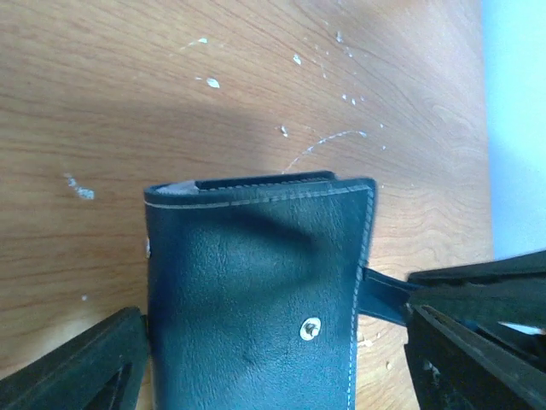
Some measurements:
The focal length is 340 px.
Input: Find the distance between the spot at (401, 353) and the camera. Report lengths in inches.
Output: 11.0
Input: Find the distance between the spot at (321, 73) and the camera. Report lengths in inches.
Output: 8.3
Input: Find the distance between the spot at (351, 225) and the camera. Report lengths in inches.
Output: 4.6
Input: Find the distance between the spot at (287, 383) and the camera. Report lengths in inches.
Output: 4.6
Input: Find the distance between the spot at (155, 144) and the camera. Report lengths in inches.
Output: 5.0
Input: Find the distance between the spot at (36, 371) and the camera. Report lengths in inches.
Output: 2.4
